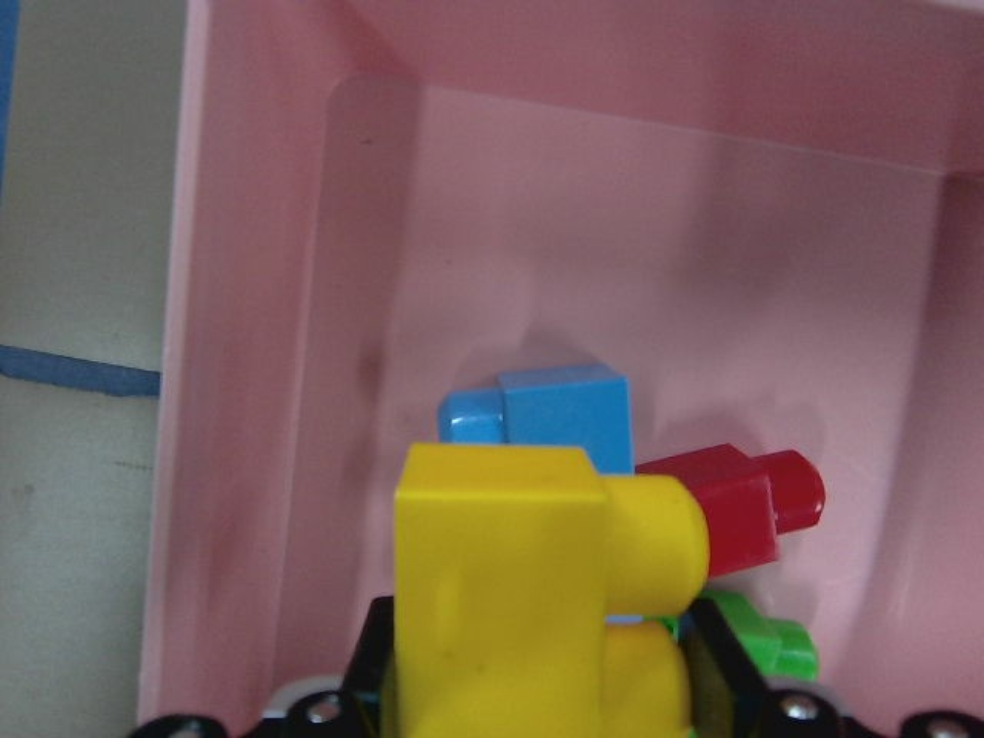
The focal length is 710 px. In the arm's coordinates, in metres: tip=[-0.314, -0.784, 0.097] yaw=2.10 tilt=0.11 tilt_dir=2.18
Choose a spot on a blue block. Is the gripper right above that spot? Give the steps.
Blue block: at (565, 406)
Going straight down, the gripper lands at: (551, 627)
Error right in the picture ≈ 0.017 m
Error up in the picture ≈ 0.040 m
Picture right, in the arm's axes = (cos(yaw), sin(yaw)) = (cos(2.10), sin(2.10)) = (-0.505, 0.863)
Picture up, in the arm's axes = (-sin(yaw), cos(yaw)) = (-0.863, -0.505)
Move = error right · picture right + error up · picture up = 0.017 · (-0.505, 0.863) + 0.040 · (-0.863, -0.505) = (-0.043, -0.006) m
Goal = tip + move = (-0.314, -0.784) + (-0.043, -0.006) = (-0.357, -0.790) m
Length of the move = √((-0.043)² + (-0.006)²) = 0.043 m
Lined up (within 0.02 m)? 0.043 ≥ 0.02, so no
